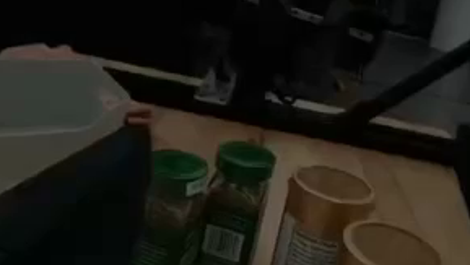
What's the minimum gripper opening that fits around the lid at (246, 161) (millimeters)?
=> 43 millimeters
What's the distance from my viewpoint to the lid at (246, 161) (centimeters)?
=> 38.0 centimeters
